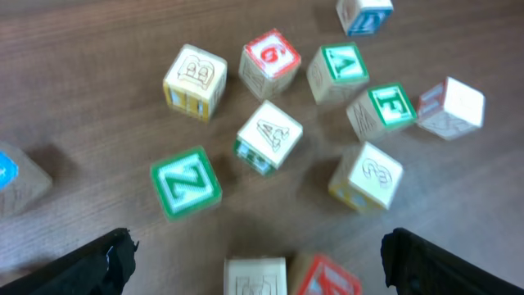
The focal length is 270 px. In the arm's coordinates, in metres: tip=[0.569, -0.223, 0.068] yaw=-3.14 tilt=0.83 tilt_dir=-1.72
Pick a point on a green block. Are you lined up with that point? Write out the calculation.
Green block: at (186, 184)
Where the gripper would land, going straight down: (241, 244)
Offset right in the image ~ -0.033 m
Offset up in the image ~ 0.028 m
Image right, in the arm's axes = (cos(yaw), sin(yaw)) = (cos(-3.14), sin(-3.14)) = (-1.000, -0.002)
Image up, in the arm's axes = (-sin(yaw), cos(yaw)) = (0.002, -1.000)
Move = offset right * image right + offset up * image up = -0.033 * (-1.000, -0.002) + 0.028 * (0.002, -1.000) = (0.033, -0.028) m
Goal = tip + move = (0.569, -0.223) + (0.033, -0.028) = (0.602, -0.251) m
Length of the move = sqrt(0.033**2 + (-0.028)**2) = 0.043 m
Lined up (within 0.02 m)? 0.043 >= 0.02, so no
